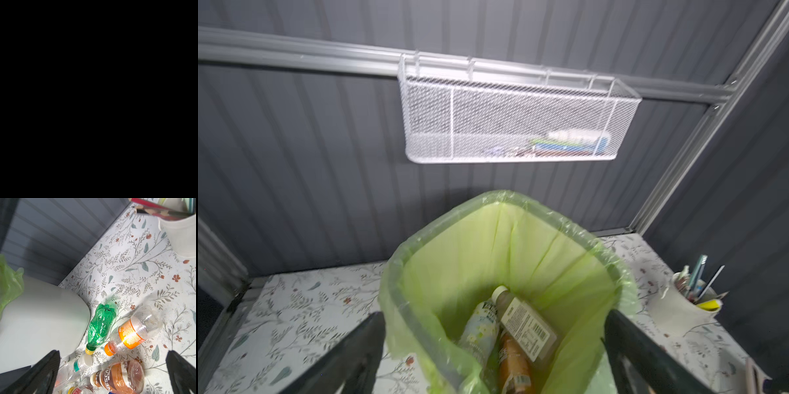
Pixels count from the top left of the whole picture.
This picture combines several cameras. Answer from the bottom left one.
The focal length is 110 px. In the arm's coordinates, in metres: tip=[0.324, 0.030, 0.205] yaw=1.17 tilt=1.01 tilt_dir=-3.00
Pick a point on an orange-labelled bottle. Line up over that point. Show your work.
Orange-labelled bottle: at (133, 332)
Where the gripper would land: (169, 343)
Offset right in the image ≈ -0.055 m
Offset up in the image ≈ 0.021 m
Image right, in the arm's axes = (cos(yaw), sin(yaw)) = (cos(1.17), sin(1.17)) = (0.390, 0.921)
Image up, in the arm's axes = (-sin(yaw), cos(yaw)) = (-0.921, 0.390)
Move = offset right × image right + offset up × image up = -0.055 × (0.390, 0.921) + 0.021 × (-0.921, 0.390) = (-0.041, -0.042) m
Target = tip + move = (0.324, 0.030) + (-0.041, -0.042) = (0.283, -0.012) m
Length of the move = √((-0.041)² + (-0.042)²) = 0.059 m
Lined up before moving (within 0.02 m)? 0.059 ≥ 0.02, so no
